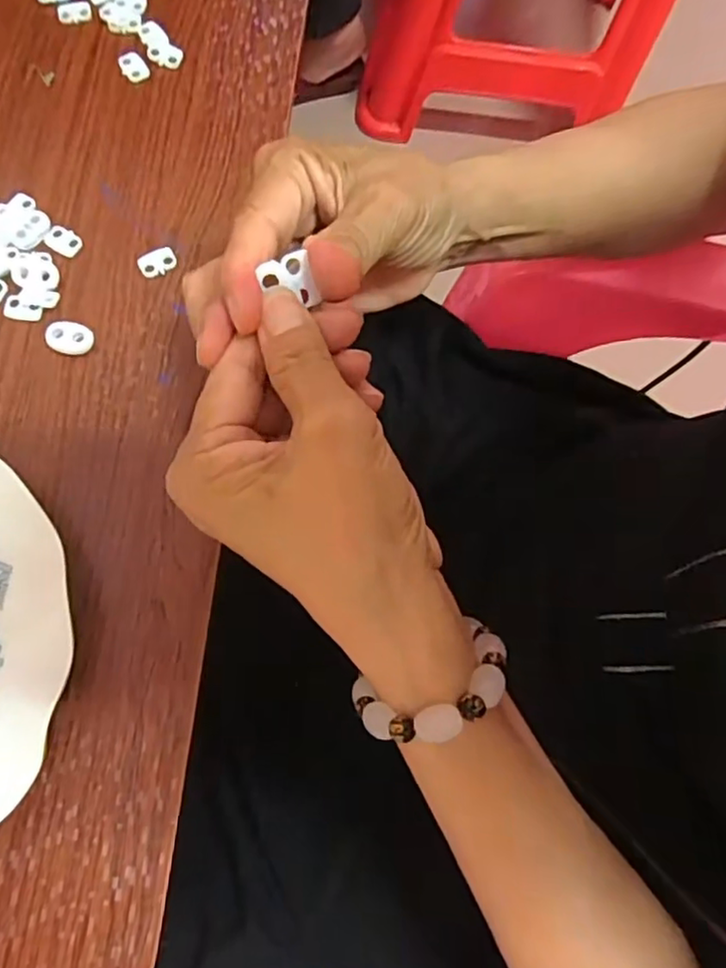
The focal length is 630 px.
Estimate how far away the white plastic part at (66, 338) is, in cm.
30.7
